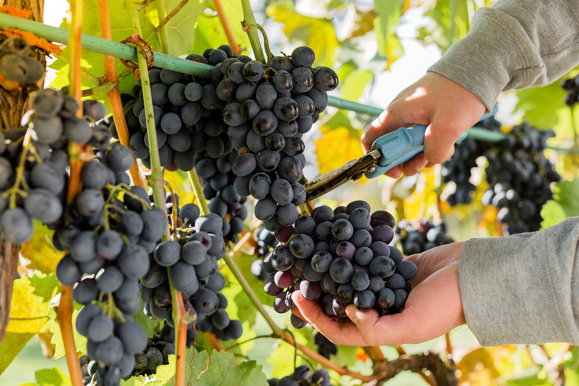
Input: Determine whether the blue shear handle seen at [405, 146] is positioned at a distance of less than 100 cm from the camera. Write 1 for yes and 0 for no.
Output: 1
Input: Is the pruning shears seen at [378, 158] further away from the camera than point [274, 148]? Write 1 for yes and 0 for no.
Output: 1
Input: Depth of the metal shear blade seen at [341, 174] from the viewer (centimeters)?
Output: 59.2 cm
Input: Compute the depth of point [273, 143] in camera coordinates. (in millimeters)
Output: 499 mm
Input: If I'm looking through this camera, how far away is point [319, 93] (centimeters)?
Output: 51.7 cm
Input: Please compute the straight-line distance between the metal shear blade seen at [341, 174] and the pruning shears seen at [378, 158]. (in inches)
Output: 1.9 in
